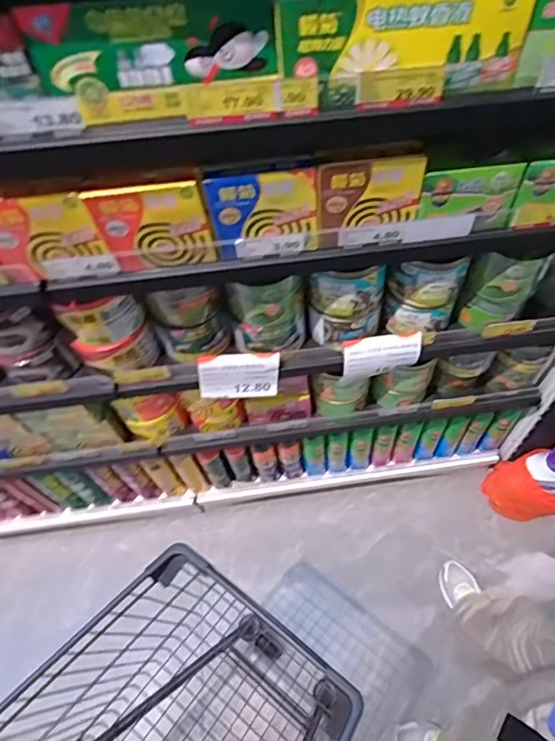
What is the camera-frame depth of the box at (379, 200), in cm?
65.9
